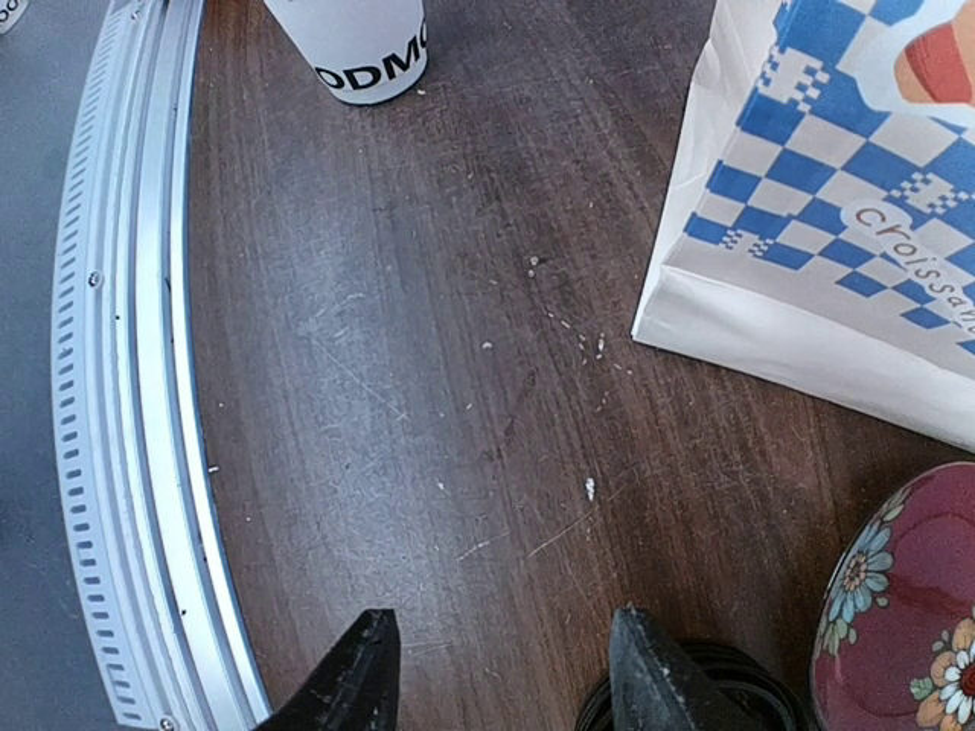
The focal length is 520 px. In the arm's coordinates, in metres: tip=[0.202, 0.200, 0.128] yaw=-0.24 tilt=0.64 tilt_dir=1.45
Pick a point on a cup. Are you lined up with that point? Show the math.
Cup: at (363, 46)
Spot straight below the gripper: (527, 551)
Offset right in the picture ≈ -0.067 m
Offset up in the picture ≈ 0.224 m
Picture right, in the arm's axes = (cos(yaw), sin(yaw)) = (cos(-0.24), sin(-0.24)) = (0.971, -0.238)
Picture up, in the arm's axes = (-sin(yaw), cos(yaw)) = (0.238, 0.971)
Move = offset right × picture right + offset up × picture up = -0.067 × (0.971, -0.238) + 0.224 × (0.238, 0.971) = (-0.012, 0.233) m
Target = tip + move = (0.202, 0.200) + (-0.012, 0.233) = (0.190, 0.433) m
Distance to move = √((-0.012)² + 0.233²) = 0.233 m
Lined up (within 0.02 m)? 0.233 ≥ 0.02, so no
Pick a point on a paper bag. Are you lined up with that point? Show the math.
Paper bag: at (814, 259)
Spot straight below the gripper: (527, 551)
Offset right in the picture ≈ 0.078 m
Offset up in the picture ≈ 0.081 m
Picture right, in the arm's axes = (cos(yaw), sin(yaw)) = (cos(-0.24), sin(-0.24)) = (0.971, -0.238)
Picture up, in the arm's axes = (-sin(yaw), cos(yaw)) = (0.238, 0.971)
Move = offset right × picture right + offset up × picture up = 0.078 × (0.971, -0.238) + 0.081 × (0.238, 0.971) = (0.095, 0.060) m
Target = tip + move = (0.202, 0.200) + (0.095, 0.060) = (0.297, 0.260) m
Distance to move = √(0.095² + 0.060²) = 0.112 m
Lined up (within 0.02 m)? 0.112 ≥ 0.02, so no
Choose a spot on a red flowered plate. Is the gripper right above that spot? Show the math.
Red flowered plate: at (895, 638)
Spot straight below the gripper: (527, 551)
Offset right in the picture ≈ 0.180 m
Offset up in the picture ≈ -0.063 m
Picture right, in the arm's axes = (cos(yaw), sin(yaw)) = (cos(-0.24), sin(-0.24)) = (0.971, -0.238)
Picture up, in the arm's axes = (-sin(yaw), cos(yaw)) = (0.238, 0.971)
Move = offset right × picture right + offset up × picture up = 0.180 × (0.971, -0.238) + (-0.063) × (0.238, 0.971) = (0.160, -0.104) m
Target = tip + move = (0.202, 0.200) + (0.160, -0.104) = (0.362, 0.096) m
Distance to move = √(0.160² + (-0.104)²) = 0.191 m
Lined up (within 0.02 m)? 0.191 ≥ 0.02, so no
